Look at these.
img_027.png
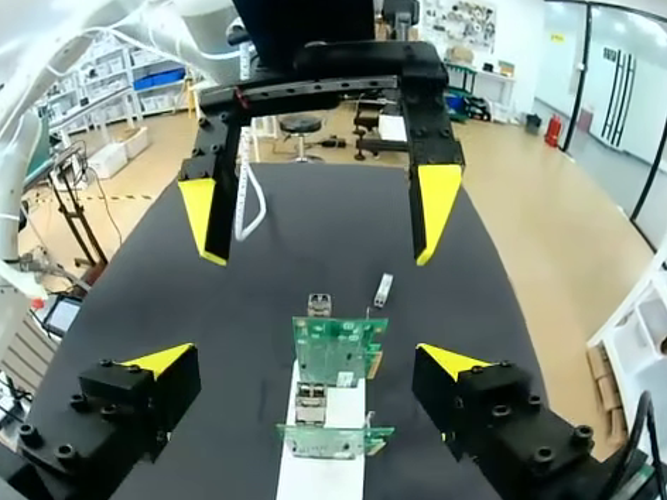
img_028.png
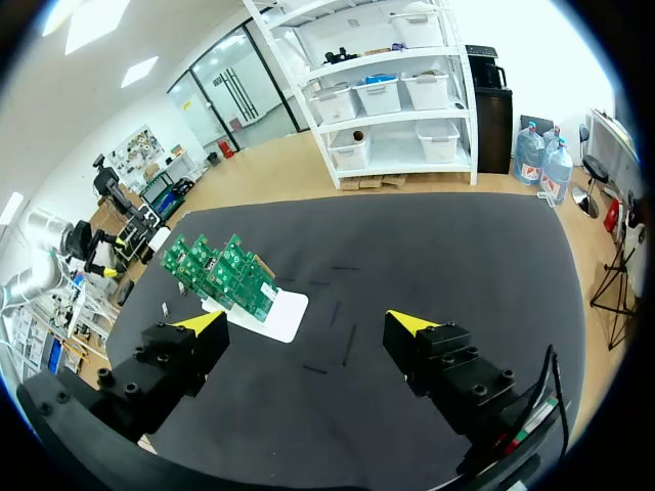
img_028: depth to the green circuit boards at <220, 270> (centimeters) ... 22.6
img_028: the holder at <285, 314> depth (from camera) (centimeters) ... 31.3
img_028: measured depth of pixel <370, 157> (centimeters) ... 161.2
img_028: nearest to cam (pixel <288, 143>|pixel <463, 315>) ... pixel <463, 315>
